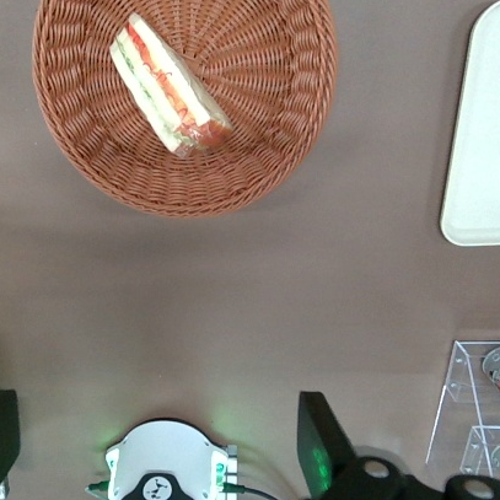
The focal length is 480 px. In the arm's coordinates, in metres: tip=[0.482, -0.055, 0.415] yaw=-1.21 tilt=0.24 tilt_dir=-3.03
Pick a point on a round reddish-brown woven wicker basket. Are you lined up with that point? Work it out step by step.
Round reddish-brown woven wicker basket: at (286, 129)
Going straight down, the gripper lands at: (204, 154)
Gap right in the picture ≈ 0.087 m
Gap up in the picture ≈ 0.030 m
Picture right, in the arm's axes = (cos(yaw), sin(yaw)) = (cos(-1.21), sin(-1.21)) = (0.353, -0.936)
Picture up, in the arm's axes = (-sin(yaw), cos(yaw)) = (0.936, 0.353)
Move = gap right * picture right + gap up * picture up = 0.087 * (0.353, -0.936) + 0.030 * (0.936, 0.353) = (0.059, -0.071) m
Target = tip + move = (0.482, -0.055) + (0.059, -0.071) = (0.541, -0.126) m
Length of the move = sqrt(0.059^2 + (-0.071)^2) = 0.092 m
Lined up (within 0.02 m)? 0.092 >= 0.02, so no
